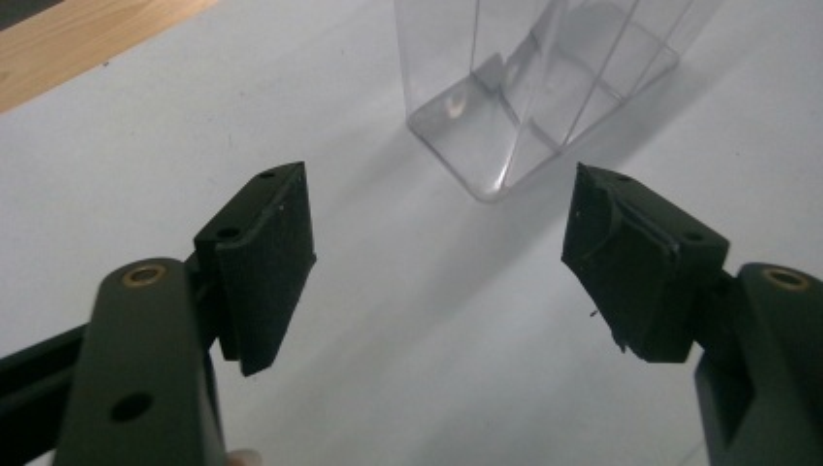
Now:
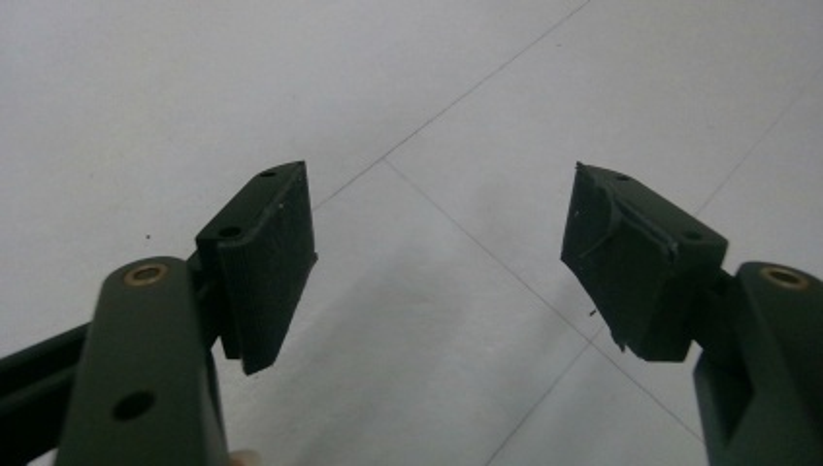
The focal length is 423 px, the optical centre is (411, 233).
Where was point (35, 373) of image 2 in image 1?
on the gripper
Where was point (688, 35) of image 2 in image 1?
out of view
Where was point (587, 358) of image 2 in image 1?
out of view
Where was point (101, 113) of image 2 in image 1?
[268, 412]
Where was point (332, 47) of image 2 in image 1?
[526, 331]
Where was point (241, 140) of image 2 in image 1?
out of view
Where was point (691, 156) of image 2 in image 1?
out of view
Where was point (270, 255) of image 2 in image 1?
on the gripper
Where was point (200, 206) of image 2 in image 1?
out of view
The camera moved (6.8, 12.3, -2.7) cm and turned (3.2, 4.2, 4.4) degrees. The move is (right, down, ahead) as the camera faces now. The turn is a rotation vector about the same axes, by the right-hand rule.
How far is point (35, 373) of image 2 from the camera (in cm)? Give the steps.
Match in image 1: it moves with the camera, so can't triangulate
Estimated depth ≈ 6.6 cm
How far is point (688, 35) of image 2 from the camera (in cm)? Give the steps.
Match in image 1: out of view, so can't triangulate
Estimated depth ≈ 17.9 cm
